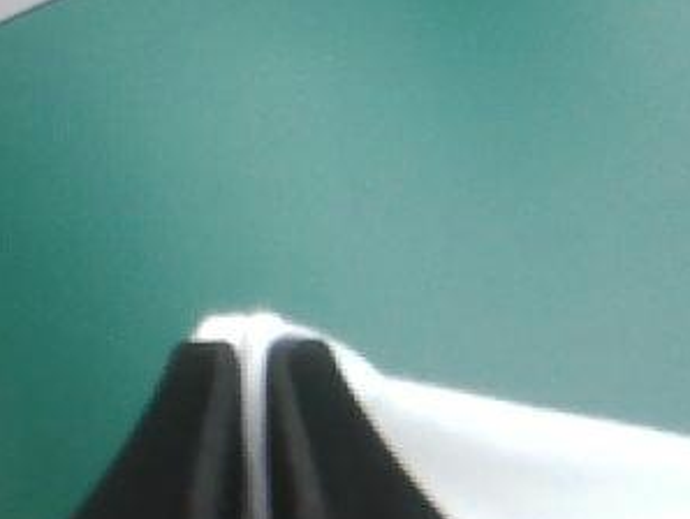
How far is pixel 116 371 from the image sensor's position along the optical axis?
1.576 ft

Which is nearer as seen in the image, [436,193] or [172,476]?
[172,476]

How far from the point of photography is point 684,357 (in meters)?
0.465

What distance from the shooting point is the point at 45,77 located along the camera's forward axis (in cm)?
55.4

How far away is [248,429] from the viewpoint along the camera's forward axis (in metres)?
0.111

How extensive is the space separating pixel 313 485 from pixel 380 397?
0.375 meters

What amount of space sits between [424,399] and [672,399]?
0.303ft

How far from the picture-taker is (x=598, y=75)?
0.526 m

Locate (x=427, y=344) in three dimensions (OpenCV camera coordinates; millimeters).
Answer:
(33, 34, 475)

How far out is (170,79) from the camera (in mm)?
546

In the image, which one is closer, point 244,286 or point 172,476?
point 172,476

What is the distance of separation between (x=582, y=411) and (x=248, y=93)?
207 mm

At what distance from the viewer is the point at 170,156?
526mm

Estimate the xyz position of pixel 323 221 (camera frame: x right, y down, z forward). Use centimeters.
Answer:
(-1.0, -1.7, 50.4)

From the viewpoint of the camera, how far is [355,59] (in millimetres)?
542

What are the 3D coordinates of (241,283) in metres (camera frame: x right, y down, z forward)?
(-0.044, 0.010, 0.494)

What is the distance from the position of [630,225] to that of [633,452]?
97mm

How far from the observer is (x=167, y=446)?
0.310 ft

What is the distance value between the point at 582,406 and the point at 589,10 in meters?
0.193

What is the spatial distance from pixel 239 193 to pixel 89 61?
0.114m
